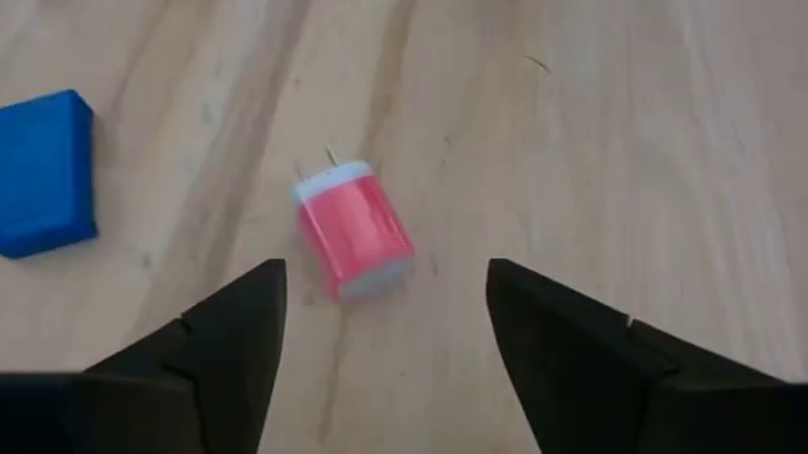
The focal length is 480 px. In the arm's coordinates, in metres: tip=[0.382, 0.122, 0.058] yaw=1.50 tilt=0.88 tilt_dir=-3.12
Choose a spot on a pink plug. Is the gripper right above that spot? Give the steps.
Pink plug: at (354, 229)
Where the gripper would land: (390, 333)
Gap right in the image ≈ -0.010 m
Gap up in the image ≈ 0.022 m
Image right, in the arm's axes = (cos(yaw), sin(yaw)) = (cos(1.50), sin(1.50)) = (0.071, 0.997)
Image up, in the arm's axes = (-sin(yaw), cos(yaw)) = (-0.997, 0.071)
Move = gap right × image right + gap up × image up = -0.010 × (0.071, 0.997) + 0.022 × (-0.997, 0.071) = (-0.023, -0.008) m
Goal = tip + move = (0.382, 0.122) + (-0.023, -0.008) = (0.359, 0.114) m
Distance to move = √((-0.023)² + (-0.008)²) = 0.024 m
Lined up (within 0.02 m)? 0.024 ≥ 0.02, so no
